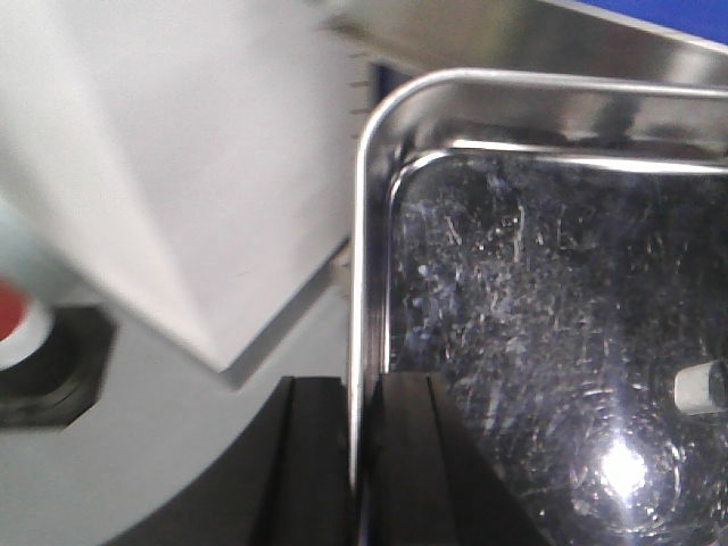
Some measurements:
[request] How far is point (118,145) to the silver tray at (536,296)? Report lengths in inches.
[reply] 22.6
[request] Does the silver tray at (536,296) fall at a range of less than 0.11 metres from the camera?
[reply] no
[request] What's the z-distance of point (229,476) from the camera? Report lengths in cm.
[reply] 7.4
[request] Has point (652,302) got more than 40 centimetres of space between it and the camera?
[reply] no
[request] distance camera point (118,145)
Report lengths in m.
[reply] 0.630
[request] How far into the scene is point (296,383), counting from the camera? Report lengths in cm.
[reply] 10.0
